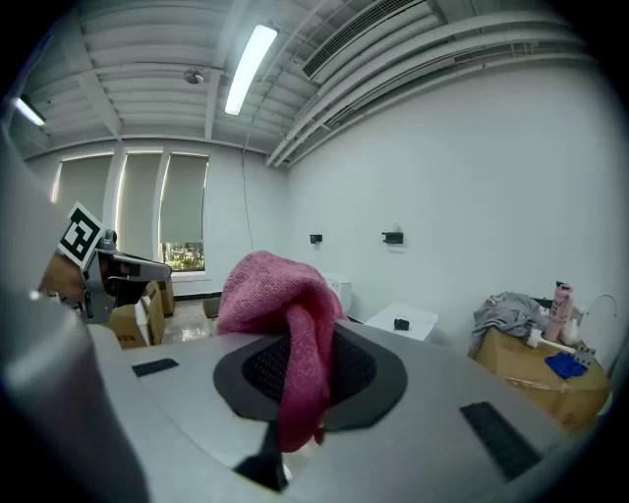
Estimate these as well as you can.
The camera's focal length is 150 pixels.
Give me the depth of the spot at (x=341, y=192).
roughly 1.74 metres
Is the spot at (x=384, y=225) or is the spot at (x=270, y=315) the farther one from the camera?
the spot at (x=384, y=225)
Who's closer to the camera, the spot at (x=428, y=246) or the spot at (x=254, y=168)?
the spot at (x=428, y=246)
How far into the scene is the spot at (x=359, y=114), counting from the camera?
roughly 1.35 metres
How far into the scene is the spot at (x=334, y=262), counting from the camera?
roughly 1.88 metres
